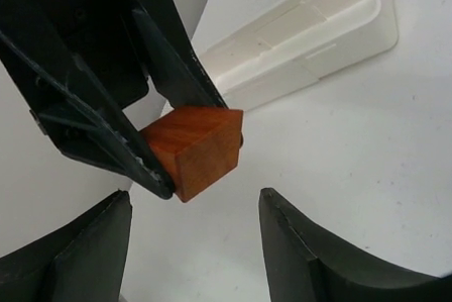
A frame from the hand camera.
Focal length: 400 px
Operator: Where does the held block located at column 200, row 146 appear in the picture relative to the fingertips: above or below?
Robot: Above.
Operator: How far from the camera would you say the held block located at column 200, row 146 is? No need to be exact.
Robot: 6 inches.
